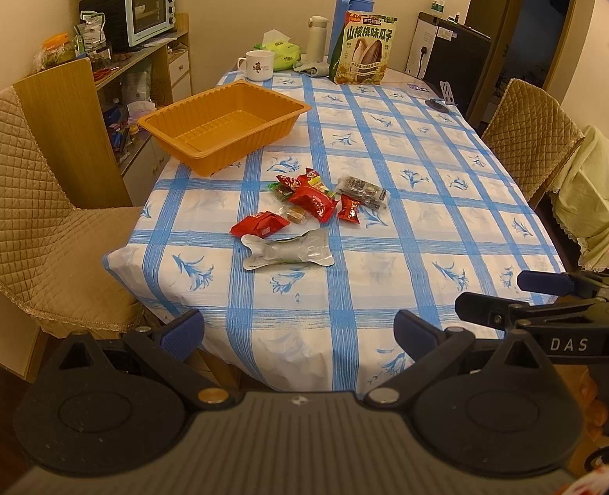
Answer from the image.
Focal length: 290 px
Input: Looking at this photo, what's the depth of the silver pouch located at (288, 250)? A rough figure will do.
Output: around 14 in
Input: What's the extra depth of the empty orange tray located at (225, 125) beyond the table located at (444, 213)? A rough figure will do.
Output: around 4 in
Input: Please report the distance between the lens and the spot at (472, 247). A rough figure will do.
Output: around 17 in
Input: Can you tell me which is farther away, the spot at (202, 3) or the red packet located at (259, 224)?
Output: the spot at (202, 3)
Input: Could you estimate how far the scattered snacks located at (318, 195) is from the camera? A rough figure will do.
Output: around 16 in
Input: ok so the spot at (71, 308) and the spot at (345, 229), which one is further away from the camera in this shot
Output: the spot at (71, 308)
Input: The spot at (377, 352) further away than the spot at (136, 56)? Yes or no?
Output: no
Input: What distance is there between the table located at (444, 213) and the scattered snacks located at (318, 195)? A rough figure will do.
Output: around 9 in
